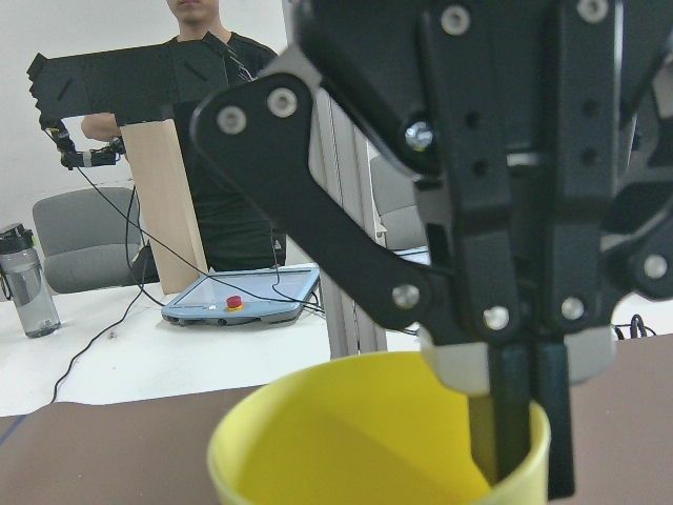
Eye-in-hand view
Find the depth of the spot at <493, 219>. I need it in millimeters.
The depth is 111 millimeters.
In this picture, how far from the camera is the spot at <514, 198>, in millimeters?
The camera is 120 millimeters from the spot at <514, 198>.
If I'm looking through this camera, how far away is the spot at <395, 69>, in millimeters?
Roughly 106 millimeters from the viewpoint.
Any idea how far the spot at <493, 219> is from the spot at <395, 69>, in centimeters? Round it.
They're about 4 centimeters apart.
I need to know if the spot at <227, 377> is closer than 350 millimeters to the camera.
no
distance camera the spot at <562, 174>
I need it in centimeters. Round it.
Close to 11 centimeters.
